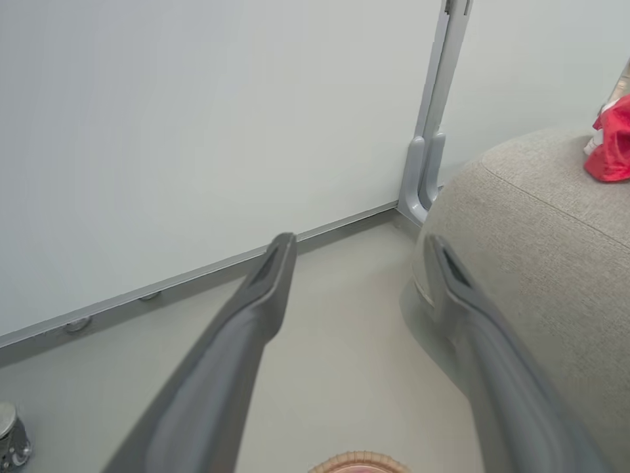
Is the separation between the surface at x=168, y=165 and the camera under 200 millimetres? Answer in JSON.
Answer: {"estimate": false}
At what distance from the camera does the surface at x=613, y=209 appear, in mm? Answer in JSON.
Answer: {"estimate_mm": 276}
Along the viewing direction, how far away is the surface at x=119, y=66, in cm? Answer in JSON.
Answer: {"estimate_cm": 34.7}
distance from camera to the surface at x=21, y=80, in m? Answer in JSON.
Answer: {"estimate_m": 0.316}
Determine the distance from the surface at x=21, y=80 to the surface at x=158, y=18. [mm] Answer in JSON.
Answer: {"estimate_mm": 142}
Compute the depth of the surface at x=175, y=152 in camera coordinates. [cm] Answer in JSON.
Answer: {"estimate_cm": 42.8}
